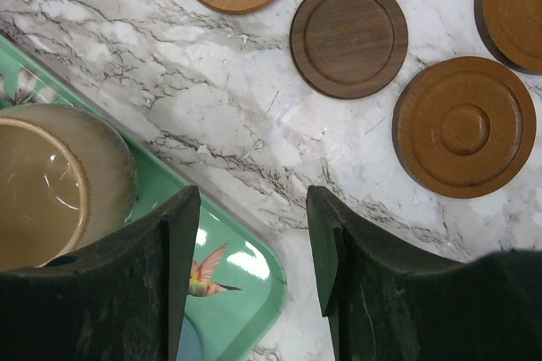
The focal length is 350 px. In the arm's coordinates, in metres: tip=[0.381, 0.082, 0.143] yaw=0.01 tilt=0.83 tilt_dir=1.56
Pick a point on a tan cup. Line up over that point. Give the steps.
Tan cup: at (60, 174)
Going straight down, the gripper lands at: (254, 163)
Gap right in the picture ≈ -0.141 m
Gap up in the picture ≈ -0.005 m
Picture right, in the arm's axes = (cos(yaw), sin(yaw)) = (cos(0.01), sin(0.01)) = (1.000, 0.010)
Picture up, in the arm's axes = (-sin(yaw), cos(yaw)) = (-0.010, 1.000)
Move = gap right * picture right + gap up * picture up = -0.141 * (1.000, 0.010) + (-0.005) * (-0.010, 1.000) = (-0.141, -0.006) m
Target = tip + move = (0.381, 0.082) + (-0.141, -0.006) = (0.240, 0.076) m
Length of the move = sqrt((-0.141)^2 + (-0.006)^2) = 0.141 m
Lined up already (within 0.02 m)? 0.141 >= 0.02, so no
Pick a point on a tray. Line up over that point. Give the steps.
Tray: at (230, 320)
Going straight down, the gripper lands at: (254, 163)
Gap right in the picture ≈ -0.020 m
Gap up in the picture ≈ -0.127 m
Picture right, in the arm's axes = (cos(yaw), sin(yaw)) = (cos(0.01), sin(0.01)) = (1.000, 0.010)
Picture up, in the arm's axes = (-sin(yaw), cos(yaw)) = (-0.010, 1.000)
Move = gap right * picture right + gap up * picture up = -0.020 * (1.000, 0.010) + (-0.127) * (-0.010, 1.000) = (-0.019, -0.127) m
Target = tip + move = (0.381, 0.082) + (-0.019, -0.127) = (0.362, -0.045) m
Length of the move = sqrt((-0.019)^2 + (-0.127)^2) = 0.128 m
Lined up already (within 0.02 m)? 0.128 >= 0.02, so no
